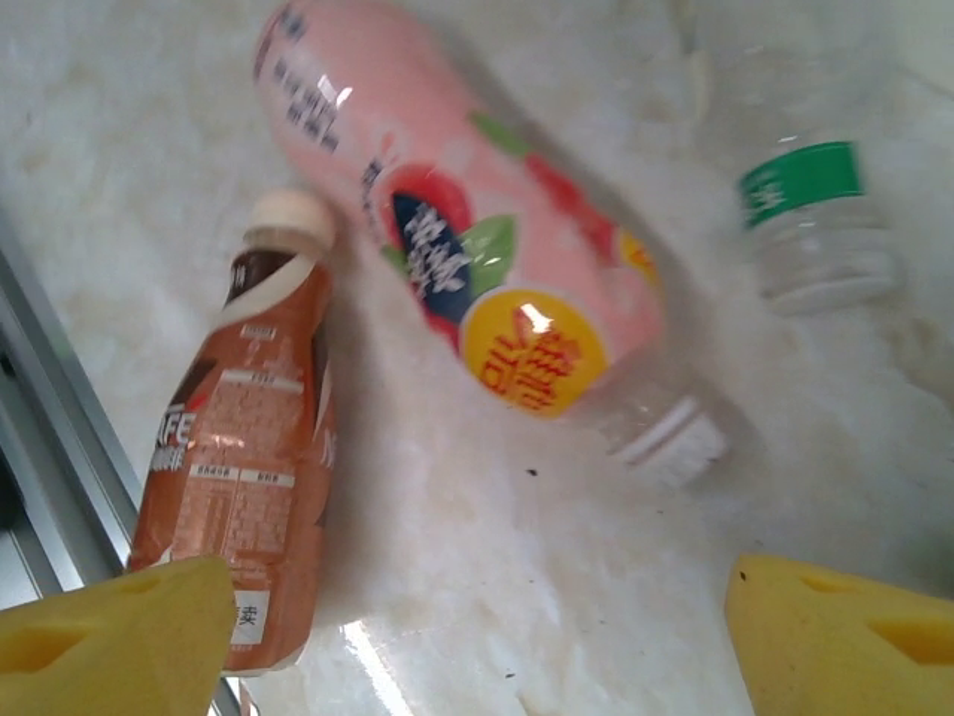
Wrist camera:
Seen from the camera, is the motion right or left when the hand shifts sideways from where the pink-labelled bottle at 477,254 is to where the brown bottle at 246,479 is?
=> left
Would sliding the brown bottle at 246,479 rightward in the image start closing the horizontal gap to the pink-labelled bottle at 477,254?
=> yes
